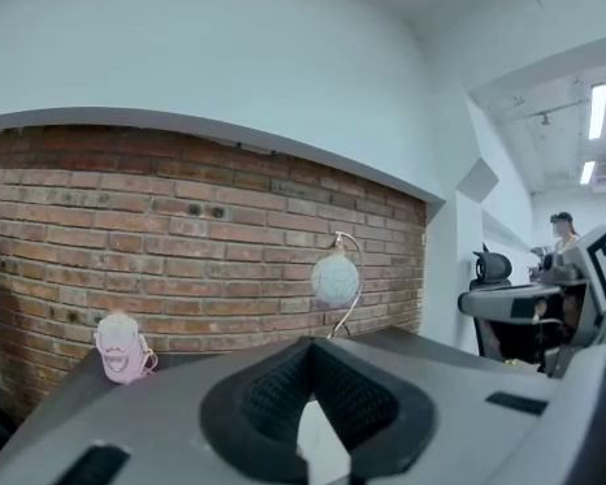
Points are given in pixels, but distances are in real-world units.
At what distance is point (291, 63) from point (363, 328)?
1.077 metres

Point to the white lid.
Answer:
(323,434)

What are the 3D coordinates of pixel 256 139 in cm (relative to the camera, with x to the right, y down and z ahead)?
(-14.1, -30.8, 54.4)

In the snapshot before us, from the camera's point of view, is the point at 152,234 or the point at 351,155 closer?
the point at 152,234

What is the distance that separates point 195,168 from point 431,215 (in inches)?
45.12

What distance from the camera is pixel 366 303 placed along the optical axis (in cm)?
80.3

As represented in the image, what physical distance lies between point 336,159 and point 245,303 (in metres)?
0.566

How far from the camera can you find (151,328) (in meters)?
0.477

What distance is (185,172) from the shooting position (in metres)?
0.535

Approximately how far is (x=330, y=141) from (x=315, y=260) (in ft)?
1.369

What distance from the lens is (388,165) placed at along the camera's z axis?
2.302 ft

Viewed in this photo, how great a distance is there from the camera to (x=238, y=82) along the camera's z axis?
46.7 cm

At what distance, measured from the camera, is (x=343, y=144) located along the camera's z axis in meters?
0.613

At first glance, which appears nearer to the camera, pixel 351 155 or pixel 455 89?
pixel 351 155

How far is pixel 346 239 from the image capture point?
772 millimetres

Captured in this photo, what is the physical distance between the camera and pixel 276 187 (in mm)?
657

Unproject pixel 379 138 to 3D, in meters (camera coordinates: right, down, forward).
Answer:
(0.297, -0.413, 0.687)
